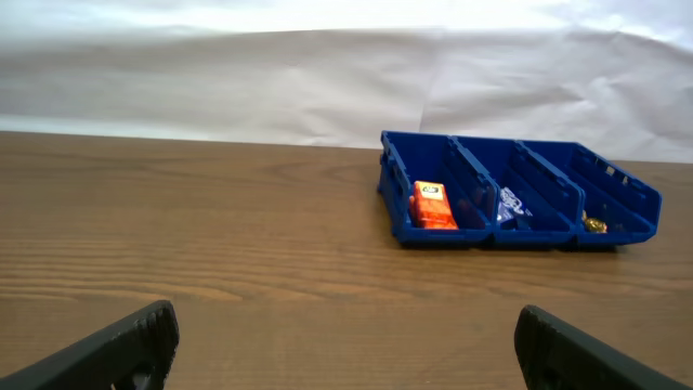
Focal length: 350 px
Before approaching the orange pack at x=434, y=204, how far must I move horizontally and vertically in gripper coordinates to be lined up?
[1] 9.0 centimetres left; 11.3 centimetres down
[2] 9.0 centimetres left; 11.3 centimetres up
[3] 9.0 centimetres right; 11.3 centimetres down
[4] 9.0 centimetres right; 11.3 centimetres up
[3]
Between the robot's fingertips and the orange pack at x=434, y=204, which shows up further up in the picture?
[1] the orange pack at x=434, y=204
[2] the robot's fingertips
[1]
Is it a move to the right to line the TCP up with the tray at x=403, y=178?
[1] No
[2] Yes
[2]
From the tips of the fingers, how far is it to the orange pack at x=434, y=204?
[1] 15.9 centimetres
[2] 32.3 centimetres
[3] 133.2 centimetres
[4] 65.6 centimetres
[2]
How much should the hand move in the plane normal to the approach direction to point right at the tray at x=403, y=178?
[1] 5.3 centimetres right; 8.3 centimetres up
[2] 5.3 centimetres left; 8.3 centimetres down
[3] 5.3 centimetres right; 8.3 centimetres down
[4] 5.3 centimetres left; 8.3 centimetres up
[3]
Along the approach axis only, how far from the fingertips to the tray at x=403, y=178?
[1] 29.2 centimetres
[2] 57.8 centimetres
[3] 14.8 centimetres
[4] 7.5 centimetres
[1]
